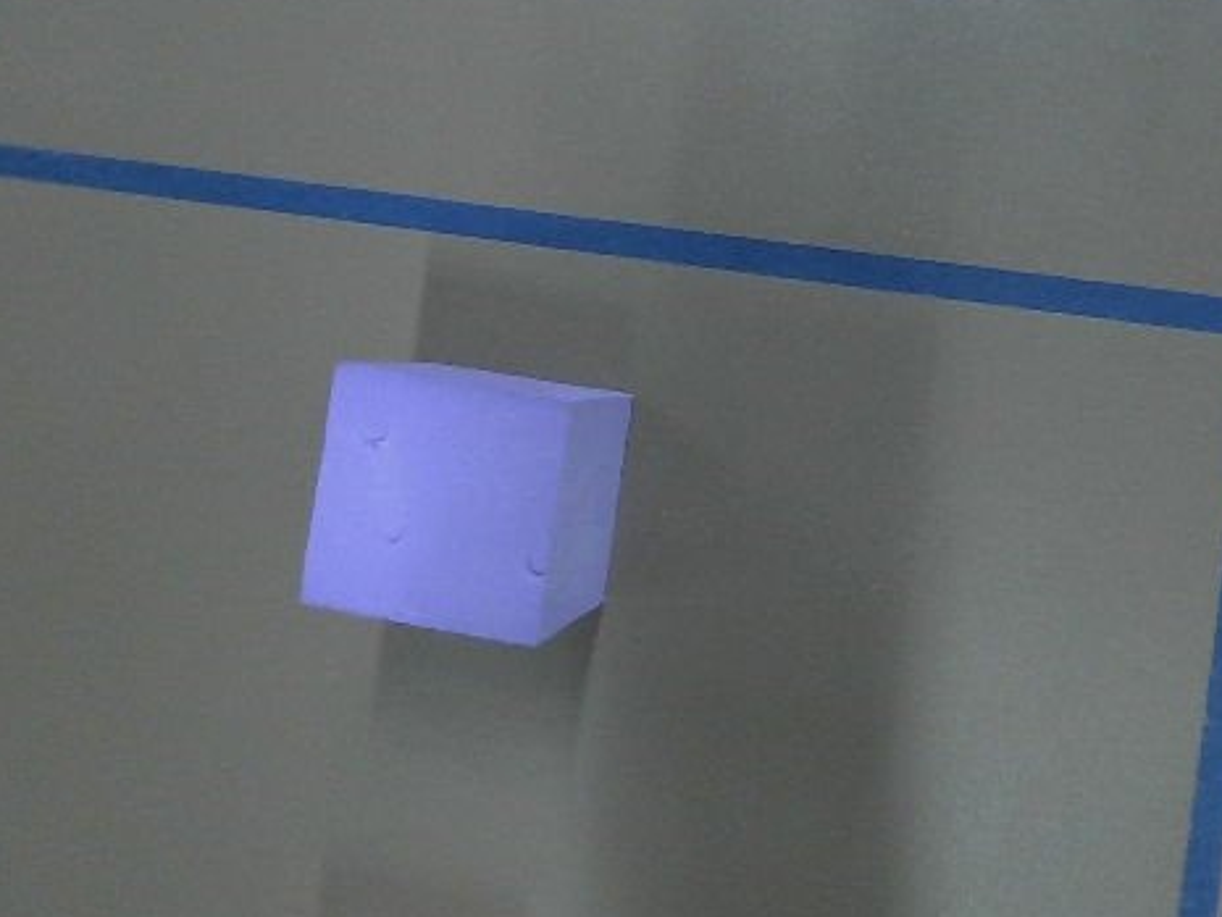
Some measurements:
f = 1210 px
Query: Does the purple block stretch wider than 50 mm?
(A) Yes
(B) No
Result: A
